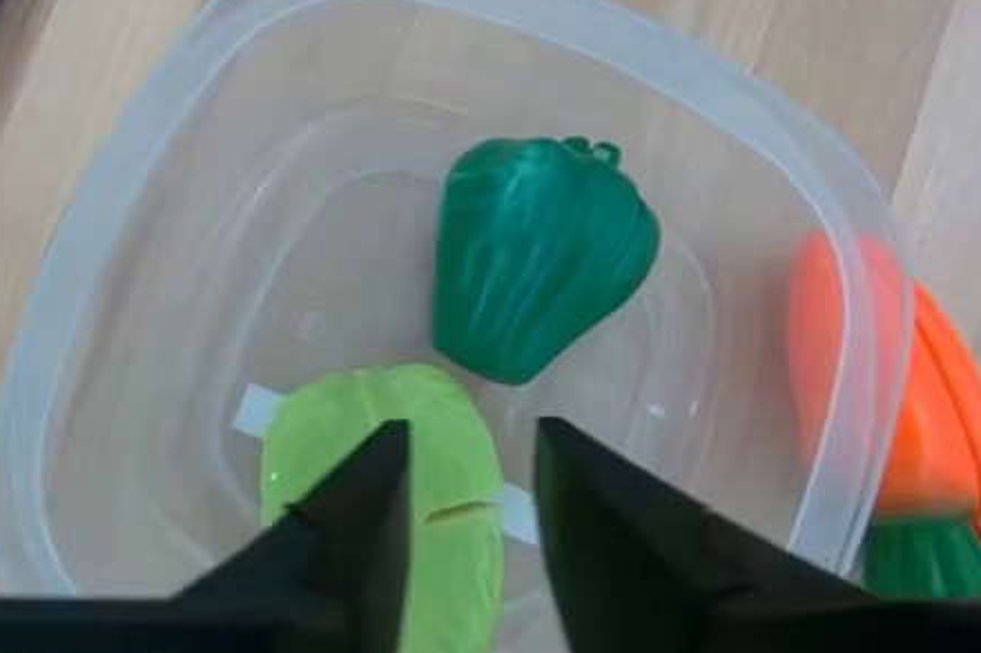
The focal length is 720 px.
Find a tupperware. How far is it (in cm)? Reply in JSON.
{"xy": [384, 52], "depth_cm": 20.0}
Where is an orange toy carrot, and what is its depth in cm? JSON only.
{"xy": [944, 551], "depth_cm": 16.1}
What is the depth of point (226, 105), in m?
0.197
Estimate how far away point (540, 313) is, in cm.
15.2
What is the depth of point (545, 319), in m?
0.152
